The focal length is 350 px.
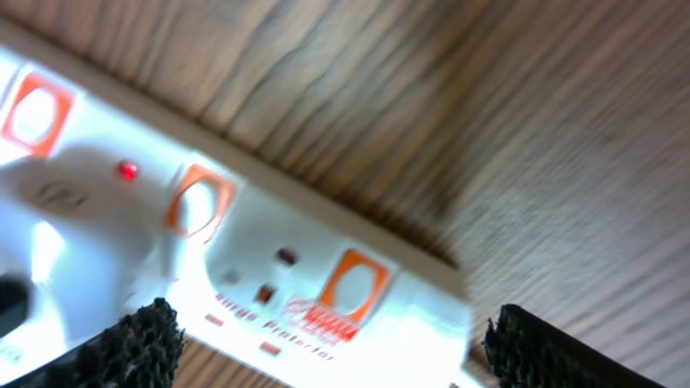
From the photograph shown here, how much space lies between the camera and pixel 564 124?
0.341 feet

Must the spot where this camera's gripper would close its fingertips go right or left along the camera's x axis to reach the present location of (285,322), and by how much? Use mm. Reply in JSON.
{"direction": "left", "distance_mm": 19}

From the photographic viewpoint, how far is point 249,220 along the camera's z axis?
0.352 ft

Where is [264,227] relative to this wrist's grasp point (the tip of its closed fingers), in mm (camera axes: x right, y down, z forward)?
(-23, -24, 13)

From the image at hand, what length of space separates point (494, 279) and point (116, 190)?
0.422 ft

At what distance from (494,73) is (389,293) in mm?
73

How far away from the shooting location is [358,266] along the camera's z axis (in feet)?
0.358

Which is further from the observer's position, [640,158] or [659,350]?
[659,350]

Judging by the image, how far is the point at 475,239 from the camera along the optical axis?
0.404 ft

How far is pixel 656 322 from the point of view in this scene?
0.412 ft

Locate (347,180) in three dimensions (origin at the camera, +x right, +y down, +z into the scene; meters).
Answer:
(0.002, -0.004, 0.121)

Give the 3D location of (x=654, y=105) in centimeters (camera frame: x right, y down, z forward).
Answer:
(8.9, -2.5, 9.8)

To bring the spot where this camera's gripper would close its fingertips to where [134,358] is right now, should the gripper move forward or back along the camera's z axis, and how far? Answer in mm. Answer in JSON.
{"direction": "back", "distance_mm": 21}

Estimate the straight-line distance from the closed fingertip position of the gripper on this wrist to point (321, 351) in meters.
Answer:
0.033

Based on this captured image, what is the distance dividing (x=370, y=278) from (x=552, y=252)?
65mm

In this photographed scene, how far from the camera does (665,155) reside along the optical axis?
10.3 centimetres

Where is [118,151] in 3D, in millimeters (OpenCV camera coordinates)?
(-67, -12, 104)

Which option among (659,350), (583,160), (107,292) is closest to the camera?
(107,292)

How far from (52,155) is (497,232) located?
0.143 metres

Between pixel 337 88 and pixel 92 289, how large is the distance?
8.5 cm

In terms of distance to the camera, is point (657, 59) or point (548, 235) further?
point (548, 235)

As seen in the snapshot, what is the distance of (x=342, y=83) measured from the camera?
109mm

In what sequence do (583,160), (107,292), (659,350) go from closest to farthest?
(107,292) < (583,160) < (659,350)

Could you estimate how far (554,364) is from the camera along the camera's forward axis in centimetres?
7.0

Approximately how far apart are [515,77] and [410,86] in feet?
0.099

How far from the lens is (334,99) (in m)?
0.111
